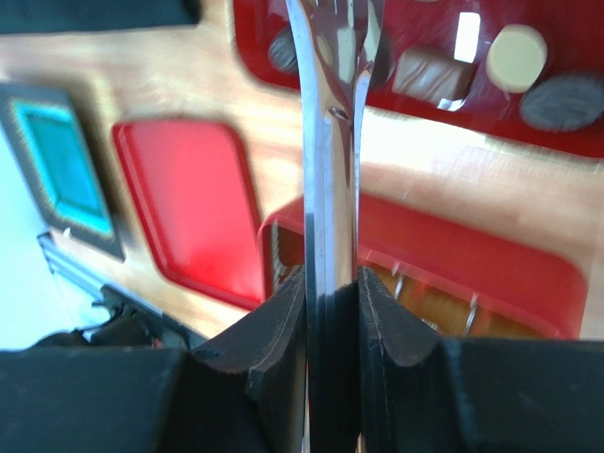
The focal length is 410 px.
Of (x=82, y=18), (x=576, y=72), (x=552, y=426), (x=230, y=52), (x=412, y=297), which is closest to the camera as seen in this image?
(x=552, y=426)

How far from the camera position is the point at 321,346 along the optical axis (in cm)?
10.7

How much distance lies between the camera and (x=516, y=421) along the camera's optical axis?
29mm

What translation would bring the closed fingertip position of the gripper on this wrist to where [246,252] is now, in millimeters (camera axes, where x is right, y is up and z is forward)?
(-62, -8, 234)

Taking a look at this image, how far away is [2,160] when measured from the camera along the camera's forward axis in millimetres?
668

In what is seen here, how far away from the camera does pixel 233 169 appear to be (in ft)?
1.128

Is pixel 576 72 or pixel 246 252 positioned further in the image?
pixel 246 252

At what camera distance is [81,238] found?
0.573 meters

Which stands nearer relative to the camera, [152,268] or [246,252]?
[246,252]

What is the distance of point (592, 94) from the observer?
0.155 metres

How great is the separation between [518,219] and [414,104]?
0.085 m

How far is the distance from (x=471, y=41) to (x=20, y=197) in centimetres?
76.2

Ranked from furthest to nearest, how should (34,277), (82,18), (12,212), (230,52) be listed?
(34,277)
(12,212)
(82,18)
(230,52)

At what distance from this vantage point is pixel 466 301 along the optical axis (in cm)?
21.3

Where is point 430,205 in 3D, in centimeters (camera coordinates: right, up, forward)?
(7.9, 1.3, 24.4)

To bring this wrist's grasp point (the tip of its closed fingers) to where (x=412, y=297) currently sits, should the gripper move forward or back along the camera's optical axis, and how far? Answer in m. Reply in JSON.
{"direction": "forward", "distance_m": 0.085}

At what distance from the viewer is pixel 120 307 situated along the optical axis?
2.046 ft

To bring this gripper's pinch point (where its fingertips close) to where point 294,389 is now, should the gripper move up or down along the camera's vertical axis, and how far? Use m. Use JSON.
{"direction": "down", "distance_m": 0.018}

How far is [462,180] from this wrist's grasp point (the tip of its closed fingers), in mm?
118

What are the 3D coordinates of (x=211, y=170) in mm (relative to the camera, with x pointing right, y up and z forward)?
(-78, 49, 363)

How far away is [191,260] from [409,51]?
13.05 inches

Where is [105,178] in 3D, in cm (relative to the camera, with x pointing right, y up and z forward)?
(-23.2, 5.7, 49.8)

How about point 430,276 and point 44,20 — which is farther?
point 44,20

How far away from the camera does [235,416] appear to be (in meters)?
0.052

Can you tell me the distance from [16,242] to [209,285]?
486mm

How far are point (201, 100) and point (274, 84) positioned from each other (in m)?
0.095

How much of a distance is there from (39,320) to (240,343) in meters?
0.917
